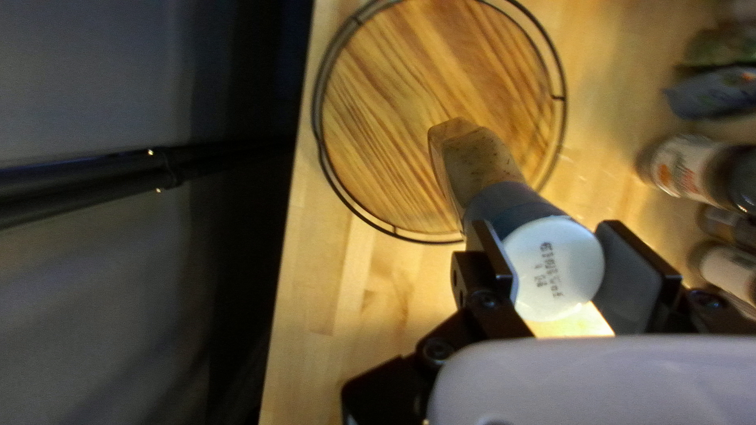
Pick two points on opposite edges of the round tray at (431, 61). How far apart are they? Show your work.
Real size ≈ 26.2 cm
Edges: (312, 121), (564, 121)
Apparent size = 564 - 312 = 252 px
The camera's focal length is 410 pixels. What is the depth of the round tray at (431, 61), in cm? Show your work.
Distance from the camera = focal length * real size / apparent size = 410 * 26.2 / 252 = 42.6 cm
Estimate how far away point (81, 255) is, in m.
0.385
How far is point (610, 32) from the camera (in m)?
0.410
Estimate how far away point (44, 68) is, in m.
0.321
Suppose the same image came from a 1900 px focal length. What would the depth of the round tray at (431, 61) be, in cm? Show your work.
Distance from the camera = focal length * real size / apparent size = 1900 * 26.2 / 252 = 197.5 cm
